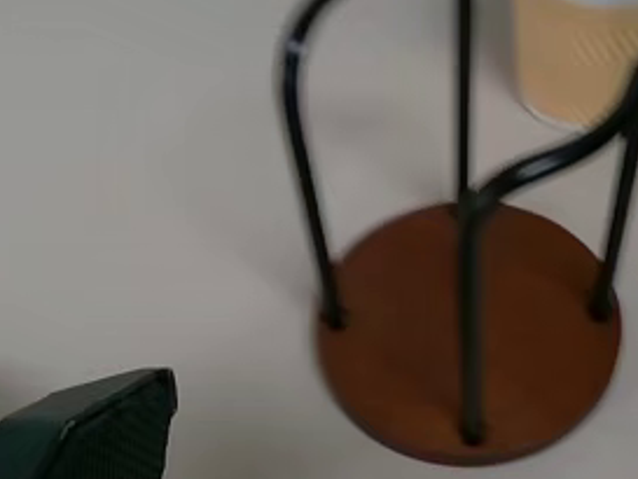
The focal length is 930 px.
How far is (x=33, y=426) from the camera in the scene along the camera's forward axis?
78 millimetres

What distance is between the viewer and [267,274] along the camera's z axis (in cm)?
34.4

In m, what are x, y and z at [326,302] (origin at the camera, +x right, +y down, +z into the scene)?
(0.003, 0.021, 0.307)

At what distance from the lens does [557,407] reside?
286mm

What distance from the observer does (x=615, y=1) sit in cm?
31.3

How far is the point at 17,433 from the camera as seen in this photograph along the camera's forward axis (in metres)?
0.077

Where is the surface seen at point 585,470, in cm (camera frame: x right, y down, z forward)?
(8.4, 7.3, 28.1)

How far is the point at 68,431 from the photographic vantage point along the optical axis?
0.076 m

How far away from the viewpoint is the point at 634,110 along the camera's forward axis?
206mm

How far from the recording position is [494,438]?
0.283 meters

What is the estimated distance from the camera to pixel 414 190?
35.9 centimetres

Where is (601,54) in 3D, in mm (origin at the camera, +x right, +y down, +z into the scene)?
(102, -66, 333)
